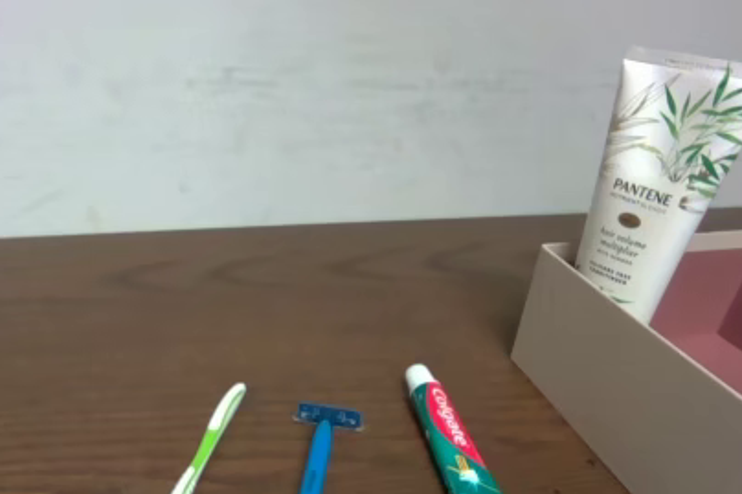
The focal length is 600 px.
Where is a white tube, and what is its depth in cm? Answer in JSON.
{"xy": [691, 100], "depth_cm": 29.3}
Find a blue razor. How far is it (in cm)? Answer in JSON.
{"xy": [327, 415], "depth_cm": 36.5}
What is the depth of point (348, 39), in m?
0.539
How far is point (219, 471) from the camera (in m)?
0.334
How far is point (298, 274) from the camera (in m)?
0.536
